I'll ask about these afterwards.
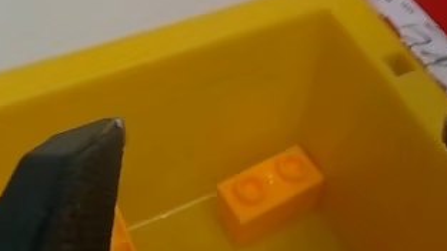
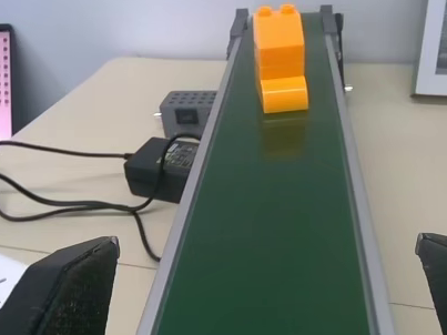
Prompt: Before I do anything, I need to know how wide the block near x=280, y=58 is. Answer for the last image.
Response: Approximately 34 mm.

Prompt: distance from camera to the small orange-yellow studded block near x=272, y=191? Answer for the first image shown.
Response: About 175 mm from the camera.

